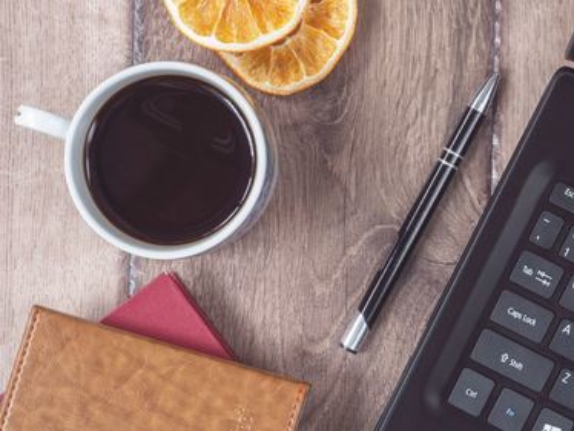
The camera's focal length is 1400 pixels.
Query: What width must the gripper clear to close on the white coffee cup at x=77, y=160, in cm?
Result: 8.2 centimeters
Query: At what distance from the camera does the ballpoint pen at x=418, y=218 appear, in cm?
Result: 63.1 centimeters
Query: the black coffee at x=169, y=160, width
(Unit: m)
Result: 0.074 meters
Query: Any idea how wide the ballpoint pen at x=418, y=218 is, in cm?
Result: 0.8 centimeters
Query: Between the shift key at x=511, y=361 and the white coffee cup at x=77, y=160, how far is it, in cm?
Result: 20.3 centimeters
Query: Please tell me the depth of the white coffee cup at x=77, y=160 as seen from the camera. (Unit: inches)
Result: 23.5 inches
